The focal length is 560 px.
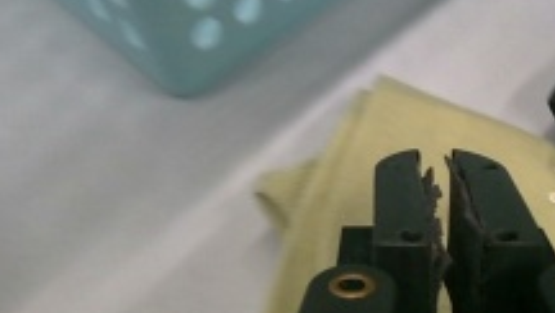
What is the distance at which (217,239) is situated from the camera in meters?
0.15

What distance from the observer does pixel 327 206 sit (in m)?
0.14

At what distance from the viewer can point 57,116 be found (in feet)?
0.57

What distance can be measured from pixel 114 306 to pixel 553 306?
0.11 meters

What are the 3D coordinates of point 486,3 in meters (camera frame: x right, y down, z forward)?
(0.077, -0.057, 0.197)

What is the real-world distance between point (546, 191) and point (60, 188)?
129 mm

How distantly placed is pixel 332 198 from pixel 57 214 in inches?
2.85

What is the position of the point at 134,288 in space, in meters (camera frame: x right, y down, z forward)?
(-0.034, 0.032, 0.144)

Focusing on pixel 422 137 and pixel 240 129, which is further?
pixel 240 129

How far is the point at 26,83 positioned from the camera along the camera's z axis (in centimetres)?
18.1

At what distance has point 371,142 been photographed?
0.482 feet

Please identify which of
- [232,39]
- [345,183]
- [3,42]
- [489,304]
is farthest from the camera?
[3,42]

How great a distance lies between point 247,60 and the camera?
183mm

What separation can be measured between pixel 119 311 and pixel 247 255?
0.03 m

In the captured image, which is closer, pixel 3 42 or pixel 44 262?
pixel 44 262

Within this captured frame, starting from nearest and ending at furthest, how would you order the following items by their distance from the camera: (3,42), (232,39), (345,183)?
(345,183) → (232,39) → (3,42)

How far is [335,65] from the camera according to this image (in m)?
0.18

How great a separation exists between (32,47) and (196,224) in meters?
0.08

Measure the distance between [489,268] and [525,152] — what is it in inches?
3.42

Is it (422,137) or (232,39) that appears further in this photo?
(232,39)

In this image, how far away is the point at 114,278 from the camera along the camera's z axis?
146 mm

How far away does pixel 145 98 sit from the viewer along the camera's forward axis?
6.93 inches

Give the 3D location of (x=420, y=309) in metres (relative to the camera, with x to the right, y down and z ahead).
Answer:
(0.019, 0.021, 0.073)
